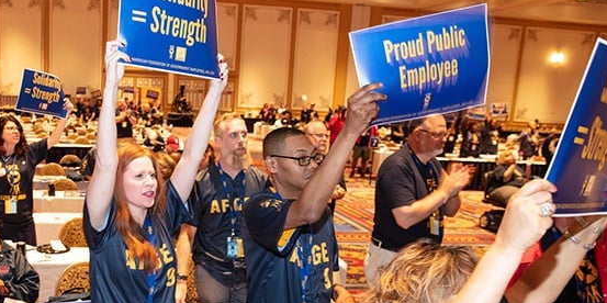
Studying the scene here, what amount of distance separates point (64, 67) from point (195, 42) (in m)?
21.2

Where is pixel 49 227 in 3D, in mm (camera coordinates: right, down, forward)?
(-2334, 702, 5672)

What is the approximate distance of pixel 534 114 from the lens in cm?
2451

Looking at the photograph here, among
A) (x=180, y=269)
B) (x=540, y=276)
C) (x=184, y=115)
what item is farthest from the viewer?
(x=184, y=115)

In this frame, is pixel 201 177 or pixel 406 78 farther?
pixel 201 177

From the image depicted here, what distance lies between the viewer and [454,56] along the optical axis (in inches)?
90.1

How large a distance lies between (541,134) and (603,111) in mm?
23238

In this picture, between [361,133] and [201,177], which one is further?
[201,177]

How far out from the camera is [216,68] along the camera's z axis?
100 inches

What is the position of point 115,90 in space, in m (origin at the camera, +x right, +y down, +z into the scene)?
(-0.65, -0.21, 2.13)

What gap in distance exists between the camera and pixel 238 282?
363cm

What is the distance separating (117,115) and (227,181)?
27.3 feet

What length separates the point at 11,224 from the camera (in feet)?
16.6

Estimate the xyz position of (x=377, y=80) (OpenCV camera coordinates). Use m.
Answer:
(0.25, -0.24, 2.11)

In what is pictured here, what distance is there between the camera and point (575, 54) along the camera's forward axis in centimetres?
2423

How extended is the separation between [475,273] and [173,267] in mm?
1536

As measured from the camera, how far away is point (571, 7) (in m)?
23.0

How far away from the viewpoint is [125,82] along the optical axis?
21.9 m

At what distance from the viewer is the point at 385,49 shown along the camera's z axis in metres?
2.12

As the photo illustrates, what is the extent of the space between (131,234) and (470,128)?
14.7 metres

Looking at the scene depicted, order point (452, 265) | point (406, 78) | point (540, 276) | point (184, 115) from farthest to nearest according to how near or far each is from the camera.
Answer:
point (184, 115) > point (406, 78) > point (540, 276) > point (452, 265)

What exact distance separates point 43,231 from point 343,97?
18435mm

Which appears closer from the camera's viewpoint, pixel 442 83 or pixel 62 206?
pixel 442 83
